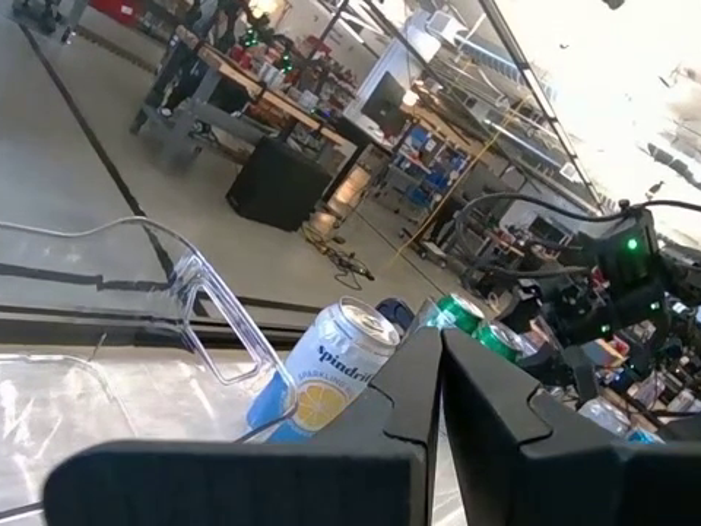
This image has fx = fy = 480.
Operator: What's the lateral misalignment of the blue-and-white can near (x=330, y=370) relative to the jaws?
Robot: left 61 mm
Operator: How far must I push the gripper forward so the fingertips line up with the blue-and-white can near (x=330, y=370)?
Robot: about 189 mm
